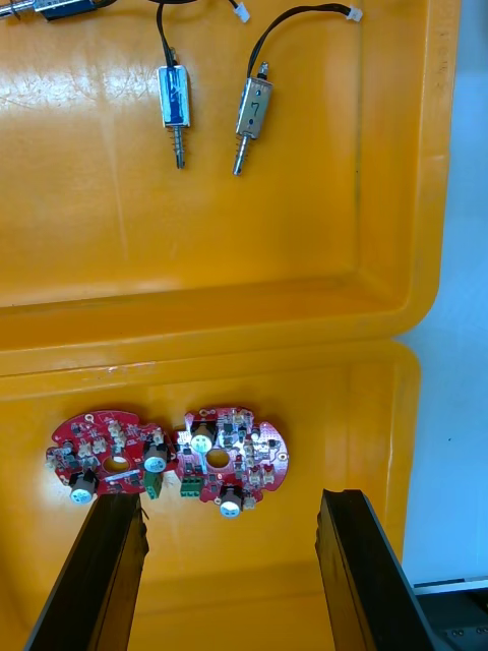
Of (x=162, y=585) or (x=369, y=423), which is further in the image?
(x=162, y=585)

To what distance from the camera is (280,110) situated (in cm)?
23.7

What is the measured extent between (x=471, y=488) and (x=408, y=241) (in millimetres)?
263

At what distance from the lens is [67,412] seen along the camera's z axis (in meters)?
0.294

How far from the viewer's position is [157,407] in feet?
0.974

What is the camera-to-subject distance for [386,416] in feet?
0.798

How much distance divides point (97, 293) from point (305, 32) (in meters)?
0.201

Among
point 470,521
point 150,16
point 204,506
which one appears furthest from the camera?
point 470,521

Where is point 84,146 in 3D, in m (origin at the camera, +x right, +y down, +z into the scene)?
(-0.089, -0.101, 0.237)

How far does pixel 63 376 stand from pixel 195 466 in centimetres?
14.2

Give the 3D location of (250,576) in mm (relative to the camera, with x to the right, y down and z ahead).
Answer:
(15, 241, 365)

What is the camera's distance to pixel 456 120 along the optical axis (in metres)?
0.248

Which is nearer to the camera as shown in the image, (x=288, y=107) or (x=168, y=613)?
(x=288, y=107)

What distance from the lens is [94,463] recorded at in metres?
0.299

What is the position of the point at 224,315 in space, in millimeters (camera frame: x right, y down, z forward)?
(-6, 0, 227)

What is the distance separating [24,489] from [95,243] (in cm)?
21.0

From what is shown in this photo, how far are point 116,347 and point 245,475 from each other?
161mm

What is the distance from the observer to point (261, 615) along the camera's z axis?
0.362 metres

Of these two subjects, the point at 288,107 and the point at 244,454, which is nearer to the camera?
the point at 288,107

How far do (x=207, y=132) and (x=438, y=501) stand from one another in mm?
354

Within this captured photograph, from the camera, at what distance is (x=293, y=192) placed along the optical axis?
254 millimetres

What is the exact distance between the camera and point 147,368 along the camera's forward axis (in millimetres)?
218

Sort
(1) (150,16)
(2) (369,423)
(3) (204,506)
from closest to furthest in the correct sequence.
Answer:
(1) (150,16)
(2) (369,423)
(3) (204,506)
